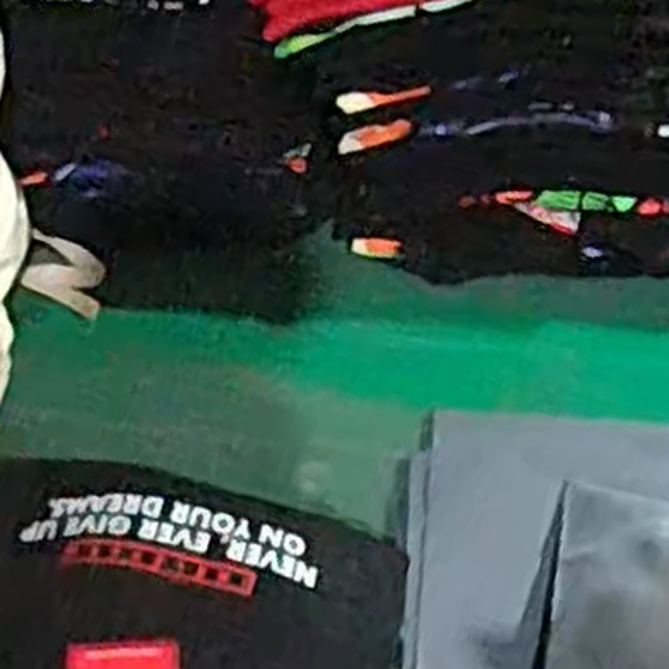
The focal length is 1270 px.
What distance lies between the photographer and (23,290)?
820mm

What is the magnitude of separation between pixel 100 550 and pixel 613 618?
0.837 feet

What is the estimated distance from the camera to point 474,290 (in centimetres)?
81.2

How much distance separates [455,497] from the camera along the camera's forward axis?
2.350 feet

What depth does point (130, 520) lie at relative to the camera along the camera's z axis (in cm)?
62.2

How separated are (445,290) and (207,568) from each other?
0.282m

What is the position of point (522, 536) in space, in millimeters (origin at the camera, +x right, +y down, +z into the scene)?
(102, 108, 700)

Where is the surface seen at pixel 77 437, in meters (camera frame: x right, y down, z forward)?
(-0.150, 0.059, 0.747)

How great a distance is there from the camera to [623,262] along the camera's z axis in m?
0.787

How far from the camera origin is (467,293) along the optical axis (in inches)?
32.08

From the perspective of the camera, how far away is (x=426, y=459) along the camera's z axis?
0.735 meters

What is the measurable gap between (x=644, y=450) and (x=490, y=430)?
8.7cm

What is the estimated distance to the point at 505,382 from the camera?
2.489 feet

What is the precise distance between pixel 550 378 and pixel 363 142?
178mm

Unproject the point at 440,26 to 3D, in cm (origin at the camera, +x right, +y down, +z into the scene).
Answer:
(5.8, -16.9, 68.5)

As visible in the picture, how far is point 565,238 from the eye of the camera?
0.783 m

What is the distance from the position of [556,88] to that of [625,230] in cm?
11.3
